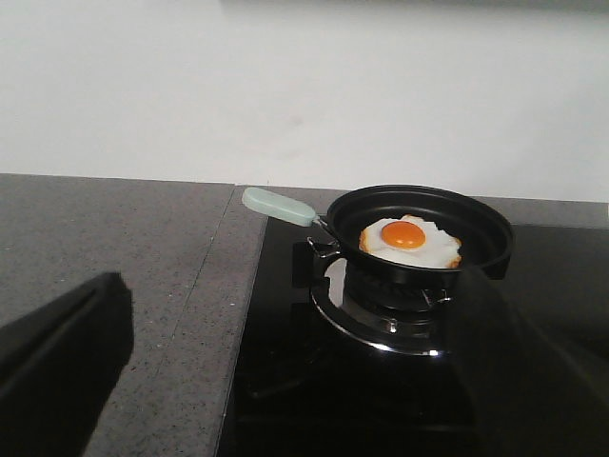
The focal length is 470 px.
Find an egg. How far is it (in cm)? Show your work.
Position in the image: (411, 242)
Opposite edges: (360, 233), (460, 246)
Size in pixels = sqrt((460 - 360)**2 + (246 - 233)**2) = 101 px
Physical size ~ 8.8 cm
Distance from the camera = focal length * physical size / size in pixels = 470 * 8.8 / 101 = 41.0 cm
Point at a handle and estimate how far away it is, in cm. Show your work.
Position in the image: (279, 205)
Opposite edges: (243, 194), (317, 219)
Size in pixels = sqrt((317 - 243)**2 + (219 - 194)**2) = 78 px
Physical size ~ 6.7 cm
Distance from the camera = focal length * physical size / size in pixels = 470 * 6.7 / 78 = 40.4 cm
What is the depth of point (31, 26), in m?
0.611
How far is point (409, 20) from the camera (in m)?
0.604
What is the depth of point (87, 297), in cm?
8.4
